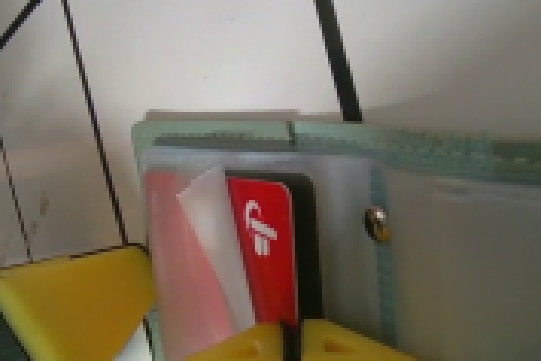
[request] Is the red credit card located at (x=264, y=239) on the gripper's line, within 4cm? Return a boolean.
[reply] True
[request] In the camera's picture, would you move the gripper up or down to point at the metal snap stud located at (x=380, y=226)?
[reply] Up.
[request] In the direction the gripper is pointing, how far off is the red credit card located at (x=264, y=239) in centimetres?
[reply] 1.0cm.
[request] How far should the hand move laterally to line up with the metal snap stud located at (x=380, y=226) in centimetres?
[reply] 1.4cm right.
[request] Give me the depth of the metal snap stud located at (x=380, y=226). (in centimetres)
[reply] 8.3cm.
